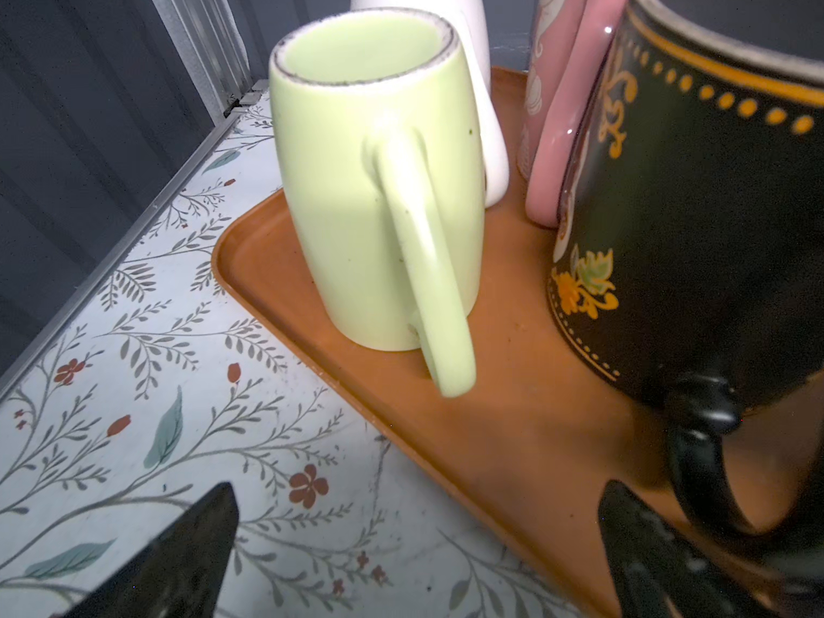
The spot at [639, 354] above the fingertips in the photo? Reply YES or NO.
YES
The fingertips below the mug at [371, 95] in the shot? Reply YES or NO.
YES
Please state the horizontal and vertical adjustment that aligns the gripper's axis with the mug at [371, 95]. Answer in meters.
0.010m left / 0.089m up
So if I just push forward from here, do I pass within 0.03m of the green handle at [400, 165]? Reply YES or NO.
NO
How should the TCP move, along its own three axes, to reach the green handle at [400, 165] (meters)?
0.003m left / 0.073m up / 0.038m forward
